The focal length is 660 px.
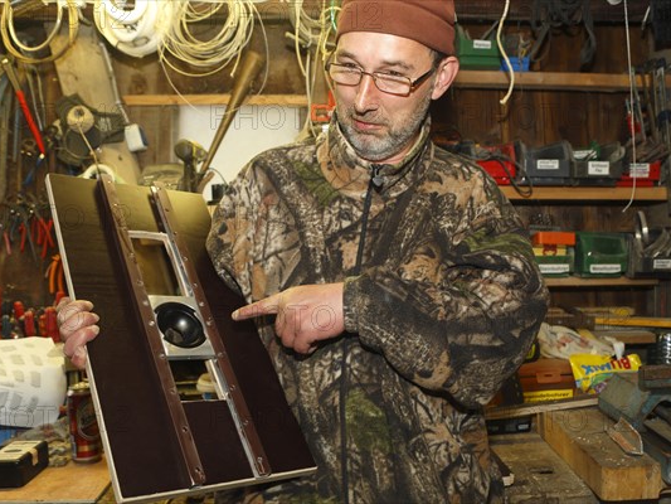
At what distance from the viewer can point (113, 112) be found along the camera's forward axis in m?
2.52

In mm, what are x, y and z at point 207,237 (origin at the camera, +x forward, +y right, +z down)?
(1620, -315, -35)

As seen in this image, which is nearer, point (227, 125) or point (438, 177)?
point (438, 177)

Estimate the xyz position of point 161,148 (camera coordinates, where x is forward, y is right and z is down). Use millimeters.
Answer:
(2728, -717, -429)

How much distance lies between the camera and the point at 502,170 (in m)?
2.56

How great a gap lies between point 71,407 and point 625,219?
95.0 inches

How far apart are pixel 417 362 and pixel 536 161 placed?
1599 mm

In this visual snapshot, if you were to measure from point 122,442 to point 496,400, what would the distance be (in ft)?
4.67

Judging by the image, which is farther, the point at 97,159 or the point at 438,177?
the point at 97,159

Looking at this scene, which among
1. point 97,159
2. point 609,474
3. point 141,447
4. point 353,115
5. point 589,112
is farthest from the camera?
point 589,112

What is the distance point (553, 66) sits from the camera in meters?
2.91

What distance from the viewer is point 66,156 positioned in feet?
7.97

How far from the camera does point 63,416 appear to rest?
215 cm

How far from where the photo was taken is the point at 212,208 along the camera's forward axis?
238cm

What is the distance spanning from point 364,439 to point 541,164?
1.60m

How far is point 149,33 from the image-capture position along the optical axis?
234 centimetres

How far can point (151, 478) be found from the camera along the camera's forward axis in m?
1.11

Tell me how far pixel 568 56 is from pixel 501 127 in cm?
43

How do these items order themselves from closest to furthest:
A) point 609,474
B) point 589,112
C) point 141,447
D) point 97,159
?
1. point 141,447
2. point 609,474
3. point 97,159
4. point 589,112

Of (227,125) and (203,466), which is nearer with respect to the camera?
(203,466)

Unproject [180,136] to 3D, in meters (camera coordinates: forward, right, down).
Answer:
(2.73, -0.64, -0.48)

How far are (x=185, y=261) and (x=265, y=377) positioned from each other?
35 cm

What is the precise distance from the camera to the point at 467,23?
283cm
